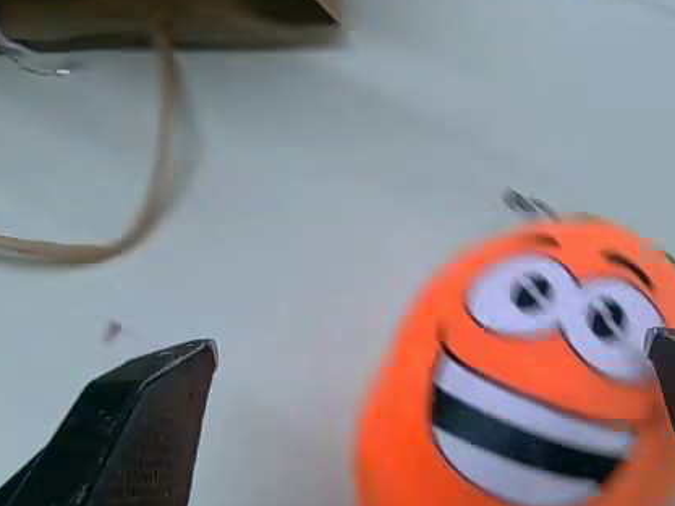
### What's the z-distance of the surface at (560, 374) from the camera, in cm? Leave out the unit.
11.2

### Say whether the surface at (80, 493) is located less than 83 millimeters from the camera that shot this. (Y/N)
Y

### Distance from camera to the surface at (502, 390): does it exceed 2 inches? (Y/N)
Y

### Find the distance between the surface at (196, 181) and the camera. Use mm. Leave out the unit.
207

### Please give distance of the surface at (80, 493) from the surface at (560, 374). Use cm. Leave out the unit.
8.2

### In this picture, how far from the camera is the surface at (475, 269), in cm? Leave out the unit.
13.0

